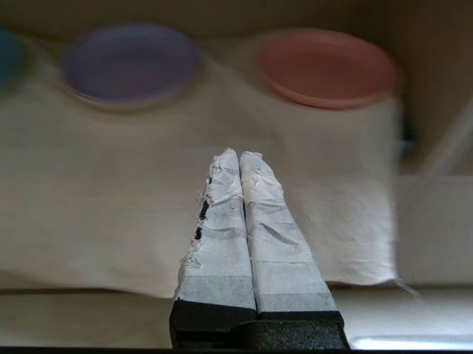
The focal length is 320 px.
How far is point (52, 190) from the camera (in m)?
0.394
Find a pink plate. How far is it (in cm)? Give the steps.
Location: (326, 70)
Endpoints: (258, 60), (395, 78)
Size in pixels = √((395 - 258)² + (78 - 60)²) = 138 px
Physical size ≈ 19.8 cm
Distance = focal length × physical size / size in pixels = 320 × 19.8 / 138 = 45.9 cm
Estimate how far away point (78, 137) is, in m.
0.406
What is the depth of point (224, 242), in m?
0.087
